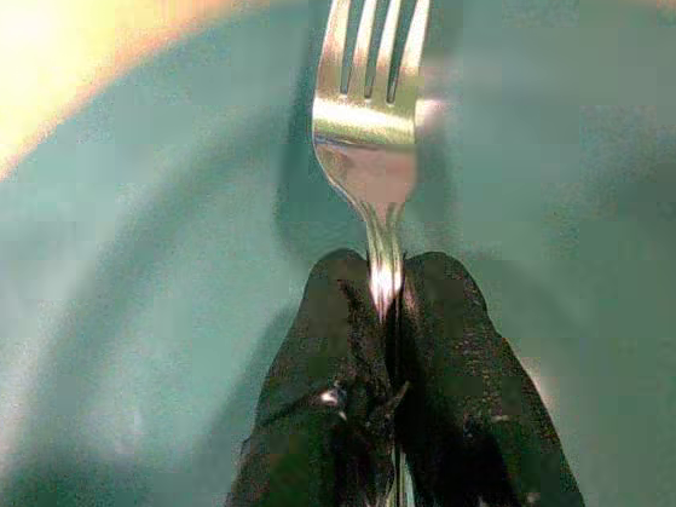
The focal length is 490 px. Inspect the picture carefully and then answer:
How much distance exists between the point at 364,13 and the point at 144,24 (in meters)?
0.067

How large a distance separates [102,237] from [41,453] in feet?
0.143

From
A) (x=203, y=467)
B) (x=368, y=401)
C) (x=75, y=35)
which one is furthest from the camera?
(x=75, y=35)

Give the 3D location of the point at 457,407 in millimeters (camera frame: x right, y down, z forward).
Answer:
(15, 19, 61)

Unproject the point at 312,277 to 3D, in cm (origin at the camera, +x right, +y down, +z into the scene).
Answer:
(-0.5, 0.4, 8.8)

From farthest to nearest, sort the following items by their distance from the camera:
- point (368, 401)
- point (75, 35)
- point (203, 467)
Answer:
point (75, 35) → point (203, 467) → point (368, 401)

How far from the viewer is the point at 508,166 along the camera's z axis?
0.372ft

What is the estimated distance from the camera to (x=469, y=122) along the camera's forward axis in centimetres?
11.3

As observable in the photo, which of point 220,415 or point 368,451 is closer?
point 368,451

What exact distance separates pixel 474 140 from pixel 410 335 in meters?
0.058

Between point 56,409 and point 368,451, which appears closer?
point 368,451

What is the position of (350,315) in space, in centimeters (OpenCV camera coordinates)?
(0.2, 0.9, 7.3)

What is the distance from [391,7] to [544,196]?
56 mm

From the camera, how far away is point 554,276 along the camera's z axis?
0.357 feet

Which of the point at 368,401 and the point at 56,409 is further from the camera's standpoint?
the point at 56,409

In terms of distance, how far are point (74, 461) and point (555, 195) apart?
11.7 cm

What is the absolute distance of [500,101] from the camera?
112mm

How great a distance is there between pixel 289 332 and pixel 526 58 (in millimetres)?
84

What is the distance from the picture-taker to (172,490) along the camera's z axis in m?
0.097

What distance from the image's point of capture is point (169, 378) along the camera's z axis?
0.105 meters

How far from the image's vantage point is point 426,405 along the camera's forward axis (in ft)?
0.221

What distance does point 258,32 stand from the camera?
0.111m

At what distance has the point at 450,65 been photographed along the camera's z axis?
0.365 feet
